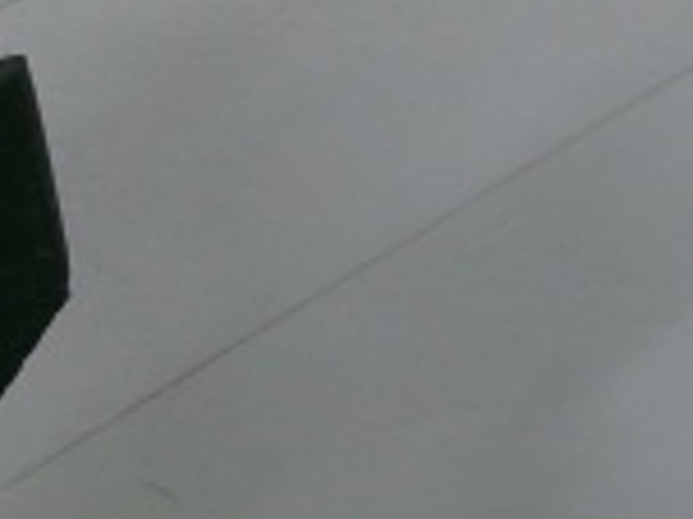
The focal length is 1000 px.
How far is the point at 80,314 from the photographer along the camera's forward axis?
0.654ft

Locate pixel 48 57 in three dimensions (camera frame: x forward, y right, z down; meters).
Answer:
(0.220, -0.062, -0.043)

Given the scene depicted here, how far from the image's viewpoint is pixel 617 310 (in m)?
0.193

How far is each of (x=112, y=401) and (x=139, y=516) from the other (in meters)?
0.022

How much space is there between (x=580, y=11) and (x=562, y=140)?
1.33 inches

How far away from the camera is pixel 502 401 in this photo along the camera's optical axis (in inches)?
7.41

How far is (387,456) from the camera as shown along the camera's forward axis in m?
0.186

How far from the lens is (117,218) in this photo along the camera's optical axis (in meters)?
0.206

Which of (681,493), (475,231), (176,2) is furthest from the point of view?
(176,2)

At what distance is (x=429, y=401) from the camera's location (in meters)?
0.189

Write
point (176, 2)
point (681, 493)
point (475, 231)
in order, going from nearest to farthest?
point (681, 493) → point (475, 231) → point (176, 2)

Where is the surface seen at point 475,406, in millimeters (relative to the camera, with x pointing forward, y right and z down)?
(188, 25, 27)

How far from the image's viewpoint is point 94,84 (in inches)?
8.56

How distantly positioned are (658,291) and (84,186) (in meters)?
0.117

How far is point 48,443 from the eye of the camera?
0.191m

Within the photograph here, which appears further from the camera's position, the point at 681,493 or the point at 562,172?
the point at 562,172

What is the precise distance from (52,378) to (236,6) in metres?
0.087

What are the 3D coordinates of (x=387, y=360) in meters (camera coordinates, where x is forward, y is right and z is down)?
(0.193, 0.009, 0.019)

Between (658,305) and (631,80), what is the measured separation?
0.052 metres

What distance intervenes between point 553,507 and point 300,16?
11.7 centimetres

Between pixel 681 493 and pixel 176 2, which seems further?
pixel 176 2

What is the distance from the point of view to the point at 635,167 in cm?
20.4

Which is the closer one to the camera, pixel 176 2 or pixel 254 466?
pixel 254 466
